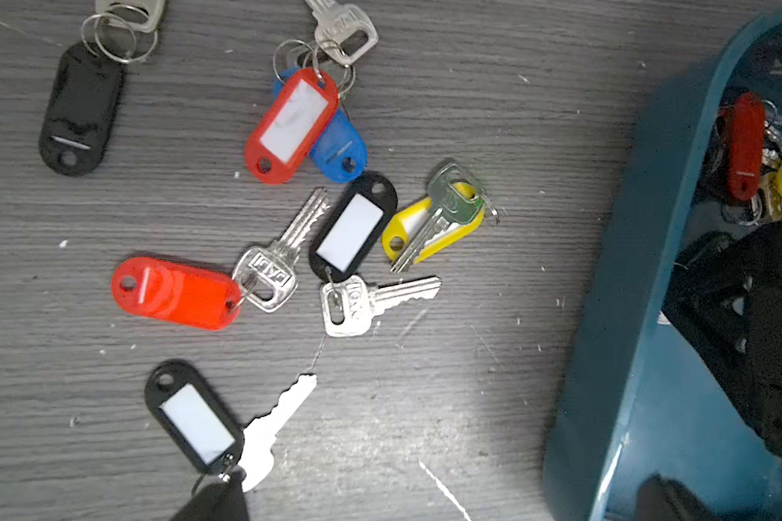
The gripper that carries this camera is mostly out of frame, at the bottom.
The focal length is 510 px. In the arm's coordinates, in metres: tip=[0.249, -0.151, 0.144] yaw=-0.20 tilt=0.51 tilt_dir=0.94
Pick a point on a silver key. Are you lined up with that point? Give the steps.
Silver key: at (344, 20)
Spot straight below the gripper: (360, 346)
Error right in the image ≈ -0.007 m
Error up in the image ≈ 0.130 m
Image right, in the arm's axes = (cos(yaw), sin(yaw)) = (cos(-0.20), sin(-0.20)) = (0.980, -0.199)
Image up, in the arm's axes = (-sin(yaw), cos(yaw)) = (0.199, 0.980)
Move = error right × image right + error up × image up = -0.007 × (0.980, -0.199) + 0.130 × (0.199, 0.980) = (0.019, 0.129) m
New position = tip + move = (0.249, -0.151) + (0.019, 0.129) = (0.268, -0.022) m
Length of the move = √(0.019² + 0.129²) = 0.130 m
Lined up (within 0.02 m)? 0.130 ≥ 0.02, so no
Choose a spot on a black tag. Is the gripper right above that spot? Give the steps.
Black tag: at (91, 78)
Spot straight below the gripper: (360, 346)
Error right in the image ≈ -0.103 m
Error up in the image ≈ 0.102 m
Image right, in the arm's axes = (cos(yaw), sin(yaw)) = (cos(-0.20), sin(-0.20)) = (0.980, -0.199)
Image up, in the arm's axes = (-sin(yaw), cos(yaw)) = (0.199, 0.980)
Move = error right × image right + error up × image up = -0.103 × (0.980, -0.199) + 0.102 × (0.199, 0.980) = (-0.081, 0.120) m
New position = tip + move = (0.249, -0.151) + (-0.081, 0.120) = (0.168, -0.031) m
Length of the move = √((-0.081)² + 0.120²) = 0.145 m
Lined up (within 0.02 m)? 0.145 ≥ 0.02, so no
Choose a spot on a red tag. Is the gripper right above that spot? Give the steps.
Red tag: at (299, 116)
Spot straight below the gripper: (360, 346)
Error right in the image ≈ -0.026 m
Error up in the image ≈ 0.091 m
Image right, in the arm's axes = (cos(yaw), sin(yaw)) = (cos(-0.20), sin(-0.20)) = (0.980, -0.199)
Image up, in the arm's axes = (-sin(yaw), cos(yaw)) = (0.199, 0.980)
Move = error right × image right + error up × image up = -0.026 × (0.980, -0.199) + 0.091 × (0.199, 0.980) = (-0.007, 0.094) m
New position = tip + move = (0.249, -0.151) + (-0.007, 0.094) = (0.242, -0.057) m
Length of the move = √((-0.007)² + 0.094²) = 0.094 m
Lined up (within 0.02 m)? 0.094 ≥ 0.02, so no
